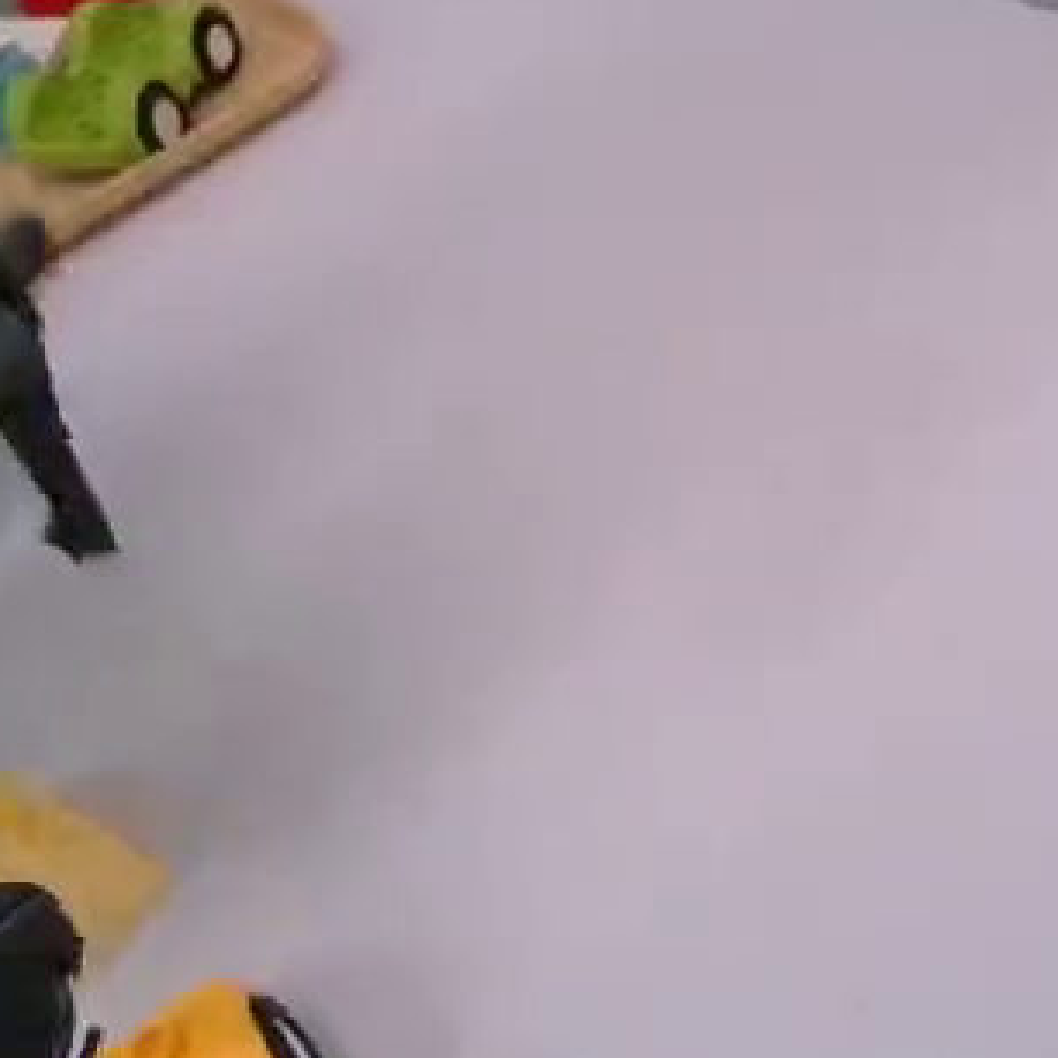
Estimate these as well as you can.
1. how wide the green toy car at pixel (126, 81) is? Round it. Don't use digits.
Three inches.
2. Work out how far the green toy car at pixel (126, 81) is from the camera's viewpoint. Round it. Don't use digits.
Nineteen inches.
